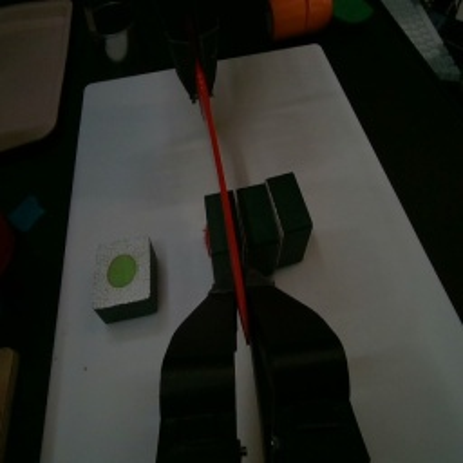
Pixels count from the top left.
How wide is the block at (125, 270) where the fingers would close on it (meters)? 0.04
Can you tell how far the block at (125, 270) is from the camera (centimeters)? 19
